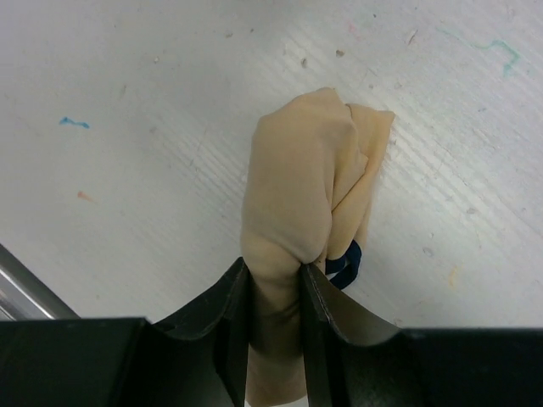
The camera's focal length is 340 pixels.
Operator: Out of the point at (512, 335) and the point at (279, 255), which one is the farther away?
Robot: the point at (279, 255)
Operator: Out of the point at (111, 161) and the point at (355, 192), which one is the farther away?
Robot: the point at (111, 161)
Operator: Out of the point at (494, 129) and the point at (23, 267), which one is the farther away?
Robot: the point at (23, 267)
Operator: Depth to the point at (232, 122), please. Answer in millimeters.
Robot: approx. 152 mm
